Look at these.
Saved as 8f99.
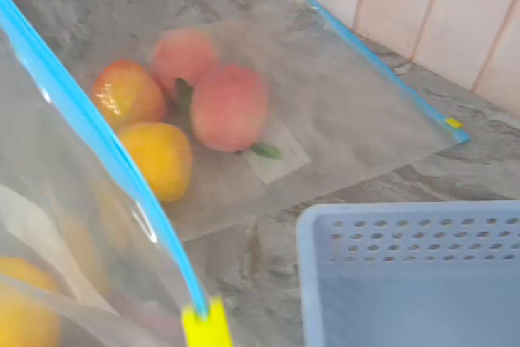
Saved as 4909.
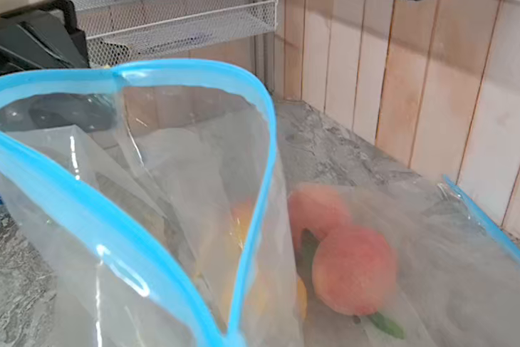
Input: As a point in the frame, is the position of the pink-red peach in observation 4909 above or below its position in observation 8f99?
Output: Below
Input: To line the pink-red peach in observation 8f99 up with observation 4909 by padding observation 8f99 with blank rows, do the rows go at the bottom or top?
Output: Top
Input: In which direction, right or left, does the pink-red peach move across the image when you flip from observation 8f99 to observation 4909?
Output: Right
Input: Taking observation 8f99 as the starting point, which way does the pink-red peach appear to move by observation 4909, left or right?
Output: Right
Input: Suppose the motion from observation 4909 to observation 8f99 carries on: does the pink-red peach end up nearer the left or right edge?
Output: Left
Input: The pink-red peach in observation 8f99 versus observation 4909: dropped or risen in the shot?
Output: Risen
